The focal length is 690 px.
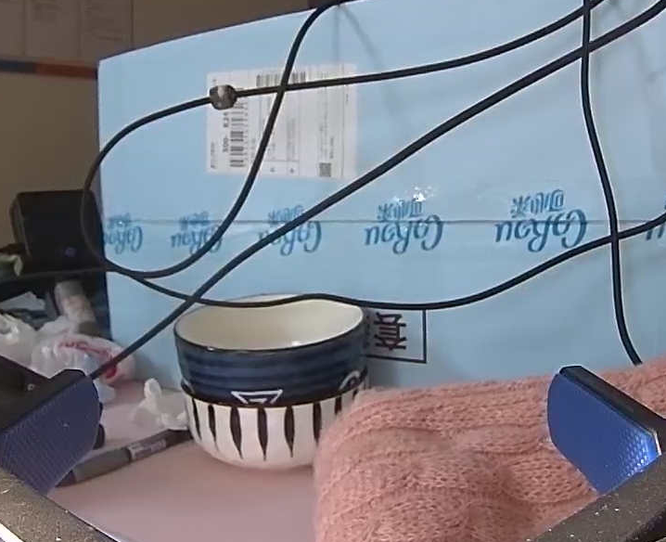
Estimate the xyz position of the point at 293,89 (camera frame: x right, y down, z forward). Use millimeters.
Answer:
(-23, -108, 403)

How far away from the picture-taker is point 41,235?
593mm

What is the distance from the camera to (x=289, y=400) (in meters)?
0.36

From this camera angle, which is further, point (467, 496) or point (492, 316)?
point (492, 316)

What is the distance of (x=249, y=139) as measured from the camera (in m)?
0.47

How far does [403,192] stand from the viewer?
0.41m

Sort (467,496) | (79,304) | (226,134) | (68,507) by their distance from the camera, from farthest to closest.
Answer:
1. (79,304)
2. (226,134)
3. (68,507)
4. (467,496)

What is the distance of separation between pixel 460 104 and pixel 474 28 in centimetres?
4.4

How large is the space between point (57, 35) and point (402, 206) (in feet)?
6.29

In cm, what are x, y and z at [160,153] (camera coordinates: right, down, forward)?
(-13.2, -8.9, 51.5)

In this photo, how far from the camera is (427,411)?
247 mm

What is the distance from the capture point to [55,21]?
1.95 meters

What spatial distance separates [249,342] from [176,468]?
0.09 m

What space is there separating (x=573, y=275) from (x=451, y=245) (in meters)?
0.07

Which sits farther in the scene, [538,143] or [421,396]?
[538,143]

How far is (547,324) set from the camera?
36.8cm

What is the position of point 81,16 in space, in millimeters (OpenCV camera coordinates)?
(-817, -810, 2027)

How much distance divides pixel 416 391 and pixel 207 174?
28.6 cm

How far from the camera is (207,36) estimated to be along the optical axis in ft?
1.53

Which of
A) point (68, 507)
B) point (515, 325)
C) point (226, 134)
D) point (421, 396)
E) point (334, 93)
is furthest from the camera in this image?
point (226, 134)

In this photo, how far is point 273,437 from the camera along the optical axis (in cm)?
36.1

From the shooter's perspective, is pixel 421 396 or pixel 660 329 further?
pixel 660 329

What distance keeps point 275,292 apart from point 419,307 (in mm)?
132
